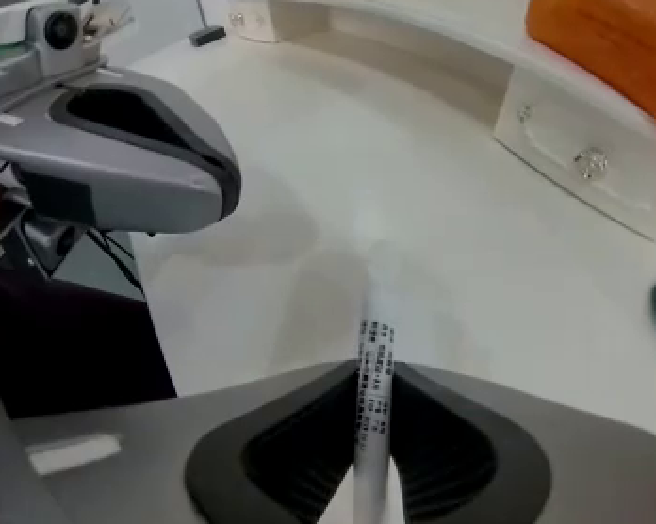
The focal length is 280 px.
Measured point to point, the white vanity table at pixel (400, 193) and the spot at (325, 38) are thirty-six centimetres apart.
The camera depth at the white vanity table at pixel (400, 193) is twenty centimetres.
Looking through the camera, the spot at (464, 132) is about twenty-three centimetres away.
In the real scene, the spot at (575, 238) and the spot at (330, 34) are separated by forty-six centimetres, point to point.
